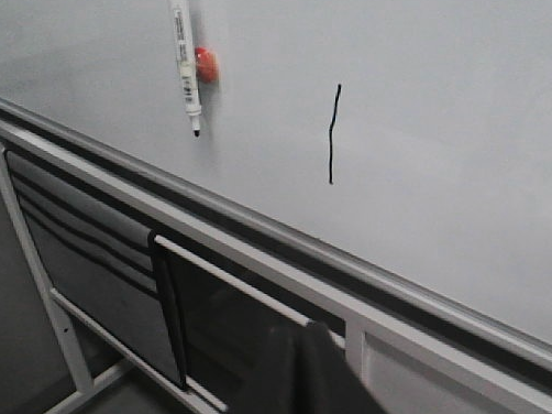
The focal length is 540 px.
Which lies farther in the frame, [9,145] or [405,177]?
[9,145]

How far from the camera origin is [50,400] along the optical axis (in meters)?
1.28

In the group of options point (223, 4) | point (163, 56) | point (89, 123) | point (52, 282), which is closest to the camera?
point (223, 4)

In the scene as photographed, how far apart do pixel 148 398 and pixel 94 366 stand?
162 mm

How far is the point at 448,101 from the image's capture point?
32.6cm

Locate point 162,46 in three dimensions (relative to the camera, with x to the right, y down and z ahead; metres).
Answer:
(-0.102, -0.144, 0.496)

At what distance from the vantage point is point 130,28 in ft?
1.70

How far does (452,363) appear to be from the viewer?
409 millimetres

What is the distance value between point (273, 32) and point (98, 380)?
1182mm

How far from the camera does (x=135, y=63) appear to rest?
53.7cm

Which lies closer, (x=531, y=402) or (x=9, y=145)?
(x=531, y=402)

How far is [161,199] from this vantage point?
0.64 m

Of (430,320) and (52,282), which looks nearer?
(430,320)

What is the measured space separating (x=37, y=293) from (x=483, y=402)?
97.7 cm

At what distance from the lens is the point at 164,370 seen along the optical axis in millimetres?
851

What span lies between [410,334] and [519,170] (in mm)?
172

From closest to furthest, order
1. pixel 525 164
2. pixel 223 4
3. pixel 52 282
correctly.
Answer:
pixel 525 164, pixel 223 4, pixel 52 282

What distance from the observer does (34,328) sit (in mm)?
1176

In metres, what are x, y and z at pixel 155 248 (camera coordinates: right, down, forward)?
(-0.151, 0.052, 0.686)

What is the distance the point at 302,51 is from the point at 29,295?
3.145 feet

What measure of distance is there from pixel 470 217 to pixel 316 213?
133 millimetres

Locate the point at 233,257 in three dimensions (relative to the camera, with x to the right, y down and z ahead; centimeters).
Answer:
(-4.3, 5.1, 54.8)

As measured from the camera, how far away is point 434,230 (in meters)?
0.37
